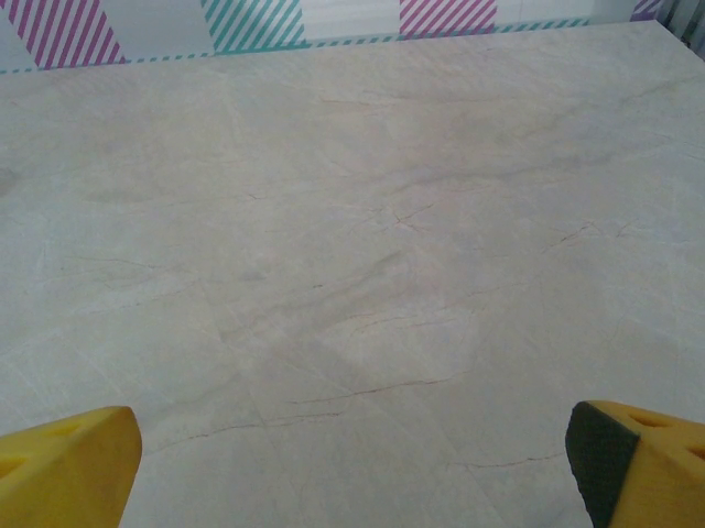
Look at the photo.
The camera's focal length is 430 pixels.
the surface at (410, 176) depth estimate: 256 millimetres
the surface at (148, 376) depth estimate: 184 millimetres
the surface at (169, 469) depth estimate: 159 millimetres
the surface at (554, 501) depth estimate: 143 millimetres
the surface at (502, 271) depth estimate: 206 millimetres
